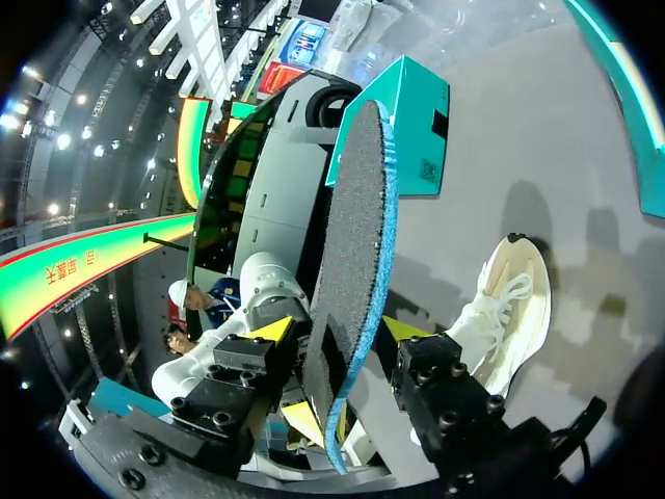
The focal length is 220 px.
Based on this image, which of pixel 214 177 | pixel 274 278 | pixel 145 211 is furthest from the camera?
pixel 145 211

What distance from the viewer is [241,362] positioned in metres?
0.07

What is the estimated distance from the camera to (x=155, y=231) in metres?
4.56

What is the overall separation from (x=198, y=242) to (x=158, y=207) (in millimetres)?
4119

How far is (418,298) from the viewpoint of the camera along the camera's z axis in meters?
0.41

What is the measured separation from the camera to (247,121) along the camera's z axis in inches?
86.93

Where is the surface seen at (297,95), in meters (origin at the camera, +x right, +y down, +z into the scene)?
(-0.467, -1.830, 2.317)

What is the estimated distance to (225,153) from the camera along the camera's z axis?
2205 mm

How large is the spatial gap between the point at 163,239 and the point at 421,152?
6475mm

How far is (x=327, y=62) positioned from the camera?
4614mm

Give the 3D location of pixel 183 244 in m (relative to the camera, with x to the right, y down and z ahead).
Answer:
(-4.043, 0.121, 4.886)

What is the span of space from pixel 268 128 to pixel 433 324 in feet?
8.64

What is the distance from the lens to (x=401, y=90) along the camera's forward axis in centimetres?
34.6

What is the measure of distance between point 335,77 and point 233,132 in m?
1.56

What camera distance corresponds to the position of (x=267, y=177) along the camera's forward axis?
94.13 inches

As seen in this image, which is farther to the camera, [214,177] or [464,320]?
[214,177]

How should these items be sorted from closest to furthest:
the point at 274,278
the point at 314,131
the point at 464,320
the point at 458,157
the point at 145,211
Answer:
the point at 464,320
the point at 274,278
the point at 458,157
the point at 314,131
the point at 145,211

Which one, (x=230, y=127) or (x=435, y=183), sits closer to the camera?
(x=435, y=183)

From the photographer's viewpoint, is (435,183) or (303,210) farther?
(303,210)

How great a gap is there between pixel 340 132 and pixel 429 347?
726 millimetres

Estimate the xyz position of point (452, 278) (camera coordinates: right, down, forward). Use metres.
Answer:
(0.206, 0.066, 0.342)

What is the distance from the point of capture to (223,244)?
7.795 feet

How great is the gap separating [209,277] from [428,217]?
2.65 metres
